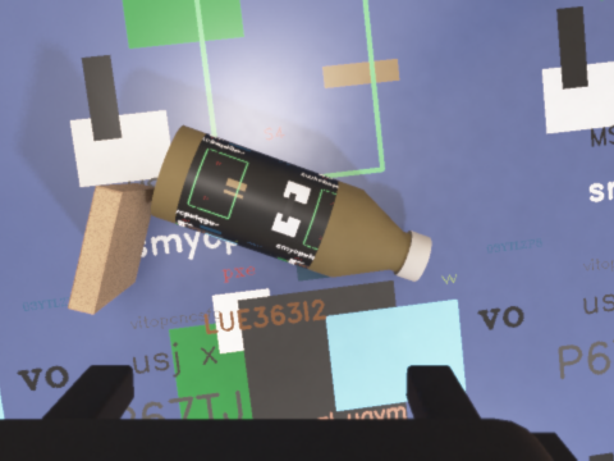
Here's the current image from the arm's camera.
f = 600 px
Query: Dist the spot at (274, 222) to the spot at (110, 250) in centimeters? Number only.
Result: 9
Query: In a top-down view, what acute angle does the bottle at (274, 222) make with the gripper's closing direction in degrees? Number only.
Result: 19
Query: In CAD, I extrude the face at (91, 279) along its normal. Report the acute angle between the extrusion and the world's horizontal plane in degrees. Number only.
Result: 90
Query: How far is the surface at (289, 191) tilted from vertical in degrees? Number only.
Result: 63
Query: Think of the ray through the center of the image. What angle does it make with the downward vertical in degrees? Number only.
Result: 6
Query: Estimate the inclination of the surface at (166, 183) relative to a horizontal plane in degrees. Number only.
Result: 12
